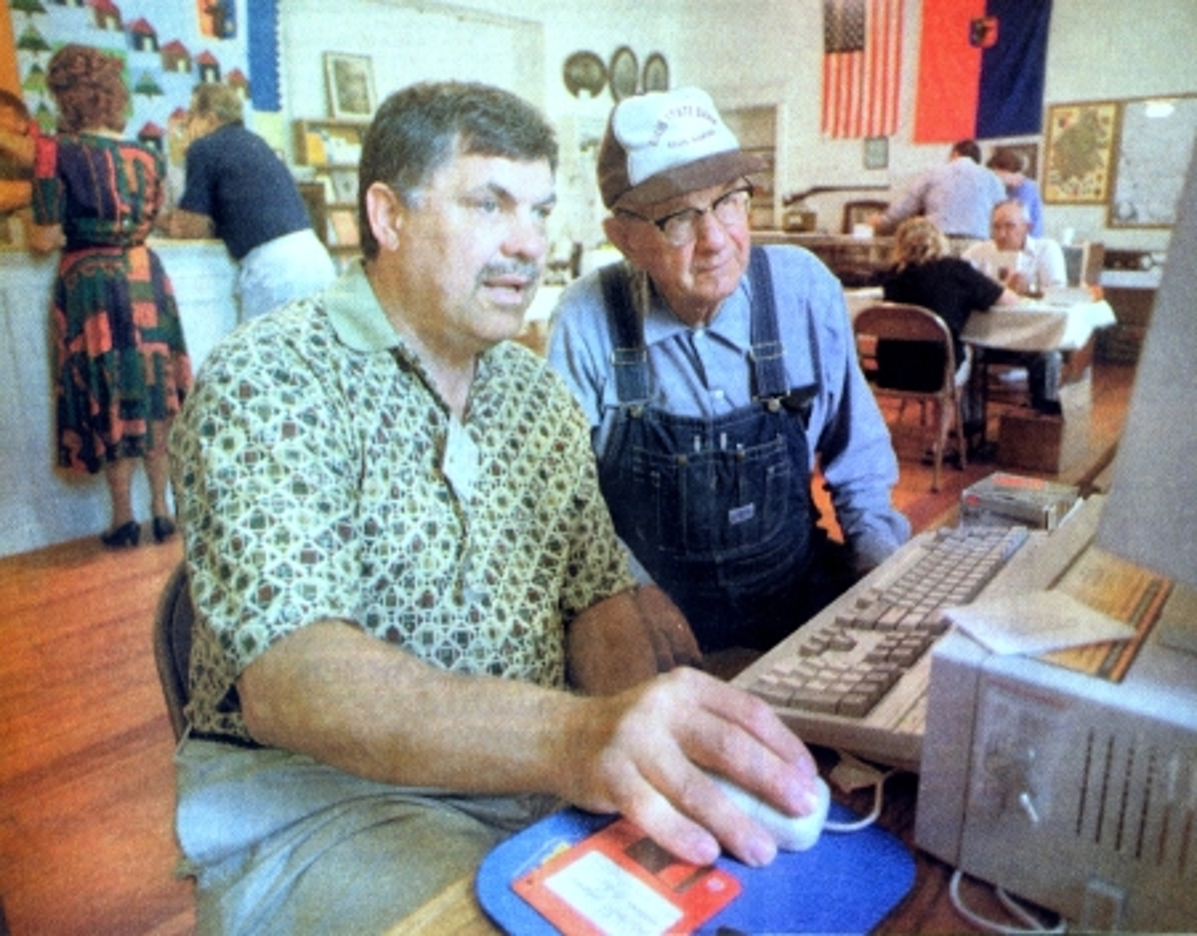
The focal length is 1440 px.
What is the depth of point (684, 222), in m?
1.797
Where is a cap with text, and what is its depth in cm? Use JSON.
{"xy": [668, 150], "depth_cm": 180.8}
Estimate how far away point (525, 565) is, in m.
1.497
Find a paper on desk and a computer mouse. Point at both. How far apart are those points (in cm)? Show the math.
Paper on desk: pixel (1036, 623), depth ≈ 109.6 cm
Computer mouse: pixel (780, 822), depth ≈ 107.2 cm
Gap in the image plane ≈ 24.6 cm
Depth gap = 109.6 - 107.2 = 2.4 cm
Distance = √(gap in the image plane² + depth gap²) = √(24.6² + 2.4²) = 24.7 cm
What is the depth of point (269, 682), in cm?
123.2
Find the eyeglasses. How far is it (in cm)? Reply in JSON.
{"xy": [692, 216], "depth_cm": 179.4}
